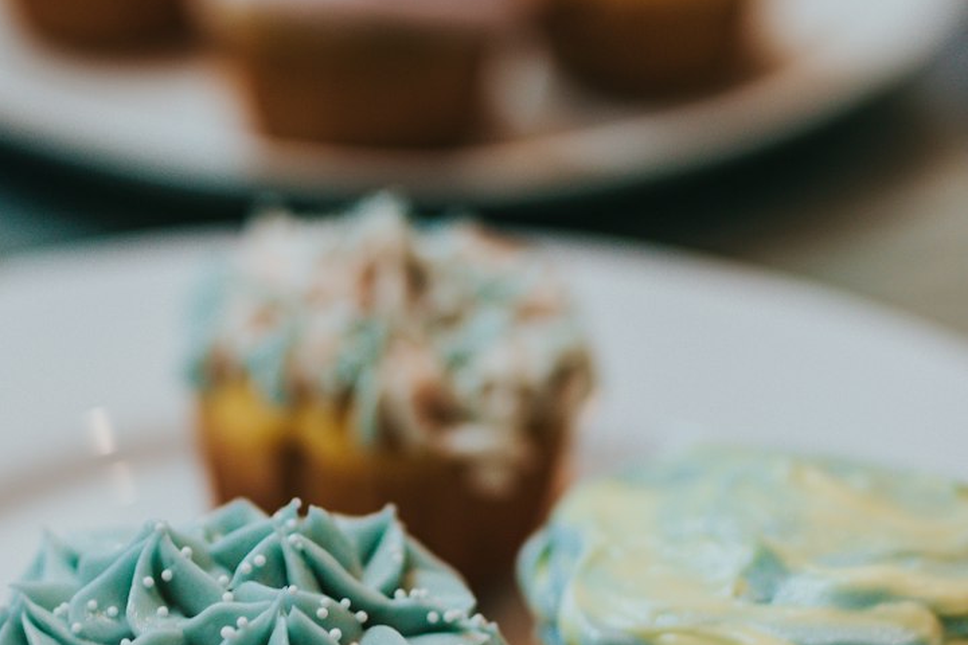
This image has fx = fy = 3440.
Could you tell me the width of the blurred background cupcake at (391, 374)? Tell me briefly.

Around 6.3 centimeters across.

